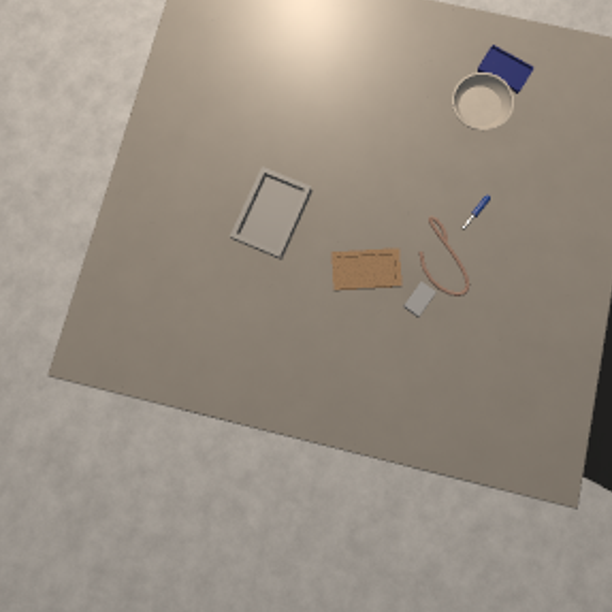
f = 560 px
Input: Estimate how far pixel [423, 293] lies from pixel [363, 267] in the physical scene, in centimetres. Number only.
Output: 10.5
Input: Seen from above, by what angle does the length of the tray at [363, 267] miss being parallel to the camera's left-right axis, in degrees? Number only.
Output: 3
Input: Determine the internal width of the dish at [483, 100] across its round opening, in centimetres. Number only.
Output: 9.7
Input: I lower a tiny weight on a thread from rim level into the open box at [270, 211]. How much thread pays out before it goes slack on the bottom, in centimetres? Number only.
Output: 2.2
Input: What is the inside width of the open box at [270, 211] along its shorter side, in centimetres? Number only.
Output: 7.3
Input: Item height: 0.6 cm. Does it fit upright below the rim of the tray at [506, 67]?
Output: yes
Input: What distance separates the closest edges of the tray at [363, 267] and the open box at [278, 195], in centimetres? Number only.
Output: 7.2
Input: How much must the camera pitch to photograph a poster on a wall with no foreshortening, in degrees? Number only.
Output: 84
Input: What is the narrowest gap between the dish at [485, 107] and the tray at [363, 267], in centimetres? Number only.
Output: 23.7
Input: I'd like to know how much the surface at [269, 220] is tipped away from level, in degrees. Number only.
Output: 0
